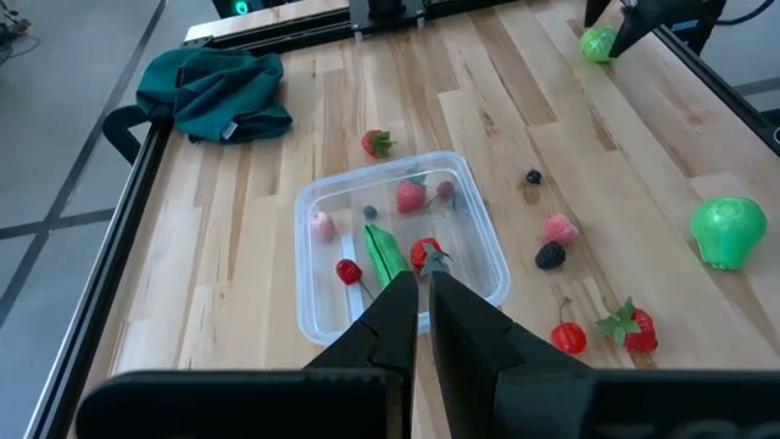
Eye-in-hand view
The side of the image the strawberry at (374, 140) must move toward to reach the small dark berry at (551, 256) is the right.
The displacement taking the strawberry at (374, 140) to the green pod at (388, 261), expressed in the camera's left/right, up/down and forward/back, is 0.018 m to the right, 0.141 m down and 0.105 m back.
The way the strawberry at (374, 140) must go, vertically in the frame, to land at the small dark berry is down.
